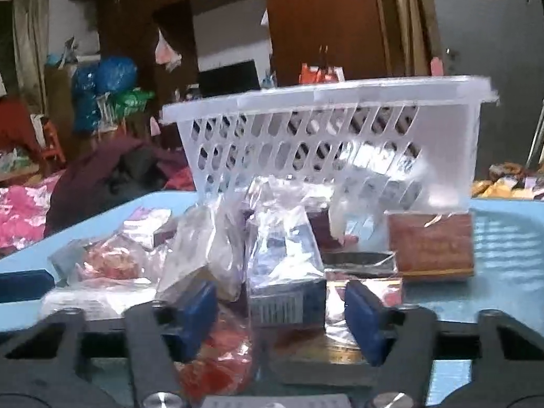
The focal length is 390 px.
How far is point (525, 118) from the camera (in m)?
2.17
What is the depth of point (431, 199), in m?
0.26
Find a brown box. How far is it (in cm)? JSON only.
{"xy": [430, 246], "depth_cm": 23.0}
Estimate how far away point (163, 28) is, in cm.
308.3
